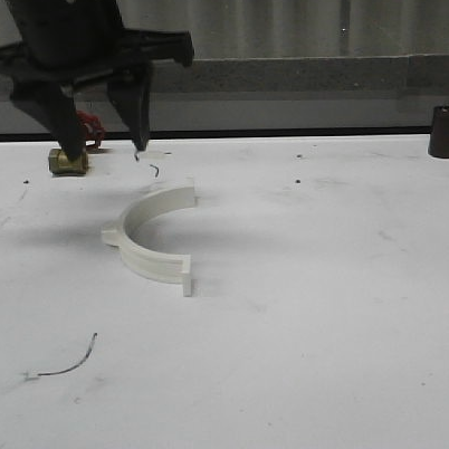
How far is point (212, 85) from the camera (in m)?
0.63
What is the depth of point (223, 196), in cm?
52.6
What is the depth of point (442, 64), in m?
0.62
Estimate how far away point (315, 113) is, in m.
0.66
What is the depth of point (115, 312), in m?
0.37
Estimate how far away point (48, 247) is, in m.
0.45
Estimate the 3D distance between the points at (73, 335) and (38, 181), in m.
0.26
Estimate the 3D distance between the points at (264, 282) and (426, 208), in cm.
17.9
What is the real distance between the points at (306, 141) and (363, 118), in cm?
7.5
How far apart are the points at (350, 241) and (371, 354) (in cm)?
12.8
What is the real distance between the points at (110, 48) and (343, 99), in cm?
34.5
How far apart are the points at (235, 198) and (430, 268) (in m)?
0.19
